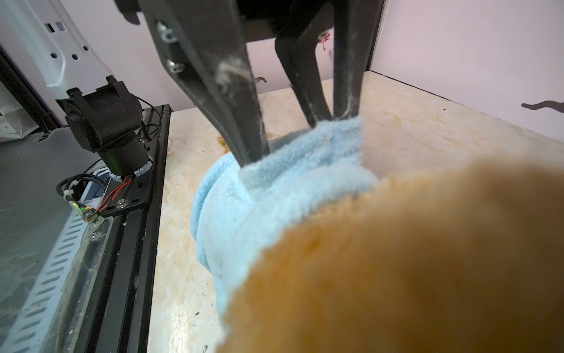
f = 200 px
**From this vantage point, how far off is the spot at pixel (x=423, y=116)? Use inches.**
18.1 in

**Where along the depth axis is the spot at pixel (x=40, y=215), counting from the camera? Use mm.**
309 mm

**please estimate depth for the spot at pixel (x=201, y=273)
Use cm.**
23.3 cm

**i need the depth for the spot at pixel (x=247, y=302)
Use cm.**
8.1 cm

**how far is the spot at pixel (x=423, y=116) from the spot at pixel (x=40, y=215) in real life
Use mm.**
751 mm

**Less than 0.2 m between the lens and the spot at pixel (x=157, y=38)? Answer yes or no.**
yes

